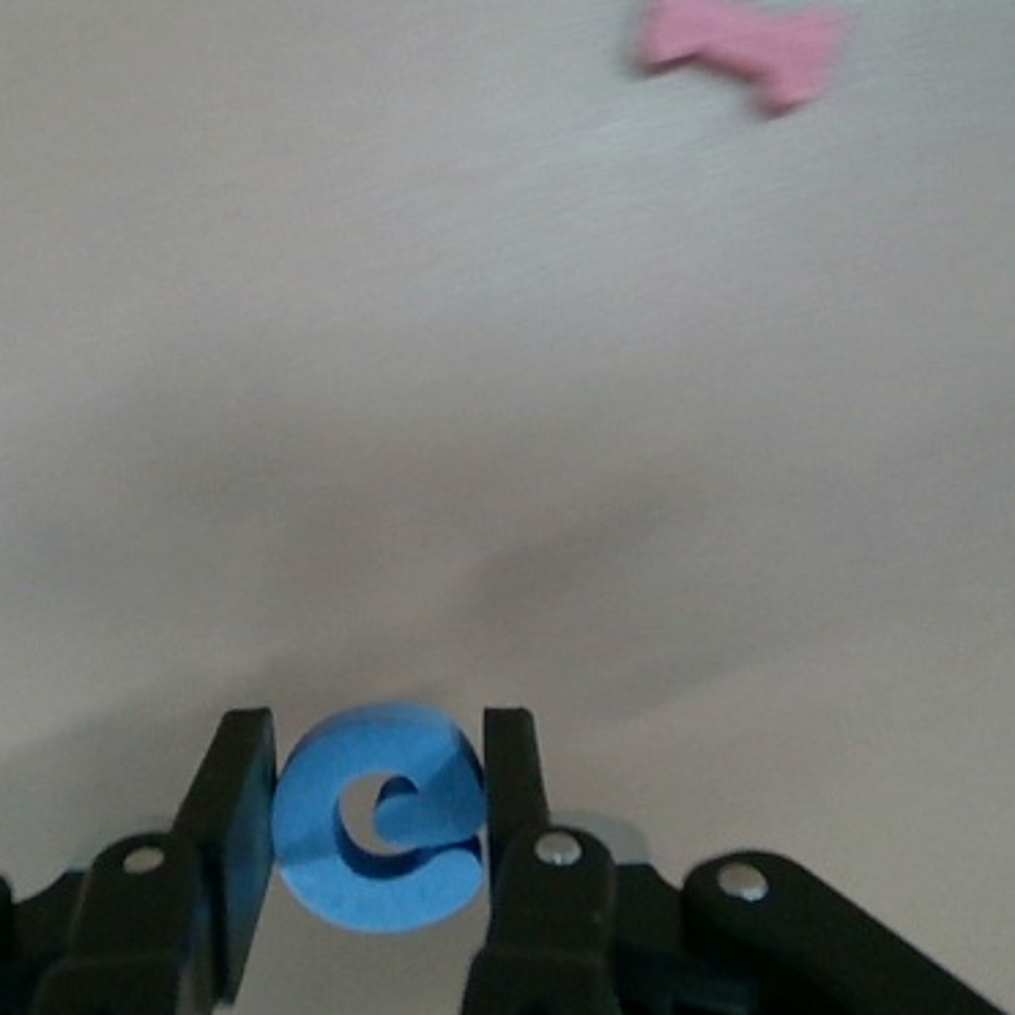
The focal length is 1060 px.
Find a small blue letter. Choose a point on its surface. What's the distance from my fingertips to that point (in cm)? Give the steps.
Where the fingertips would meet: pixel (376, 762), depth ≈ 16.4 cm
Small blue letter: pixel (376, 816), depth ≈ 14.9 cm
Forward = object depth - fingertip depth = 14.9 - 16.4 = -1.5 cm
Right of the fingertips ≈ 0.1 cm
Down from the fingertips ≈ 0.2 cm
Total distance = √(forward² + right² + down²) = √((-1.5)² + 0.1² + 0.2²) = 1.5 cm
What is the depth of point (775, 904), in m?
0.10
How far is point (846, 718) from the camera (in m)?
0.20
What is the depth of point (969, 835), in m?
0.20
